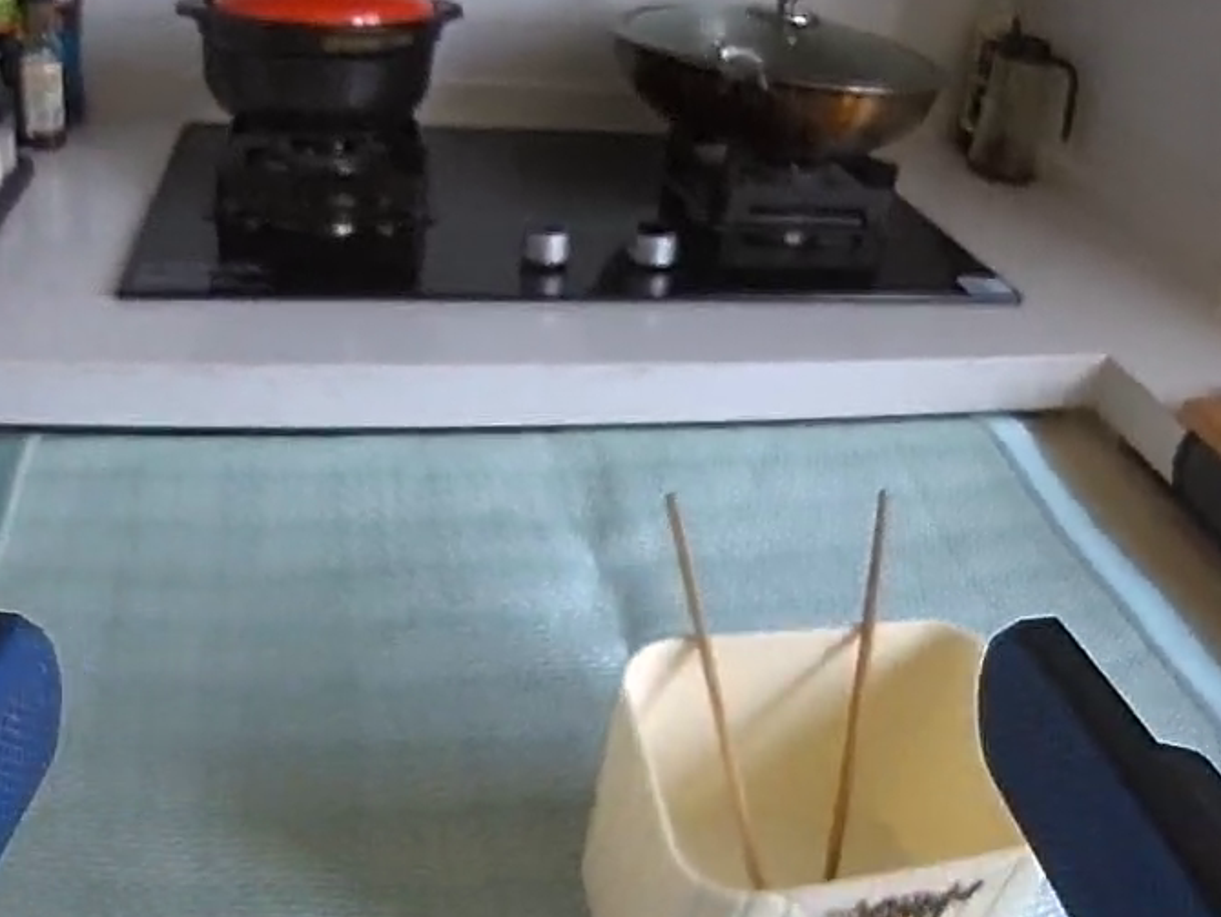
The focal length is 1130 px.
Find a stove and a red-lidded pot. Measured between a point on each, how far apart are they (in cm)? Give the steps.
Stove: pixel (263, 214), depth ≈ 93.7 cm
Red-lidded pot: pixel (323, 41), depth ≈ 89.2 cm
Gap in the image plane ≈ 14.9 cm
Depth gap = 93.7 − 89.2 = 4.5 cm
Total distance = √(gap in the image plane² + depth gap²) = √(14.9² + 4.5²) = 15.6 cm
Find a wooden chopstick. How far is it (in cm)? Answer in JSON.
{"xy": [841, 815], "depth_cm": 43.6}
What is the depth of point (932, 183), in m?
1.234
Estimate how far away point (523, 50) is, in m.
1.281
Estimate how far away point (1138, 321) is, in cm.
91.8
